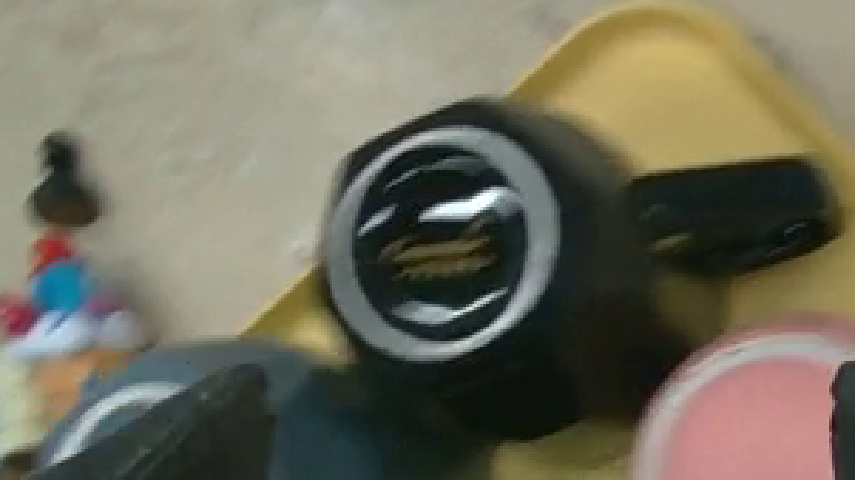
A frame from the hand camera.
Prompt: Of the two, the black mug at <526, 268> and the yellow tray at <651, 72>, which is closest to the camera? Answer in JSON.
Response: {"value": "black mug"}

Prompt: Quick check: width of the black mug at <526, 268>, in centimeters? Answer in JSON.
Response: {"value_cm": 6.8}

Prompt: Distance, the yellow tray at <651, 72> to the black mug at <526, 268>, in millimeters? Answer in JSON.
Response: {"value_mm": 137}

